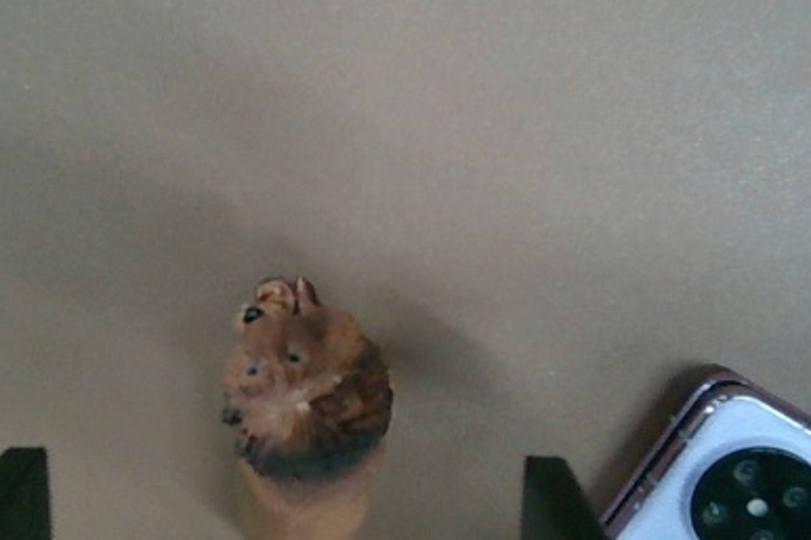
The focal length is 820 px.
**How far are the gripper fingertips from the lion statue located at (299, 496) in cm? Just the number.**
0.8

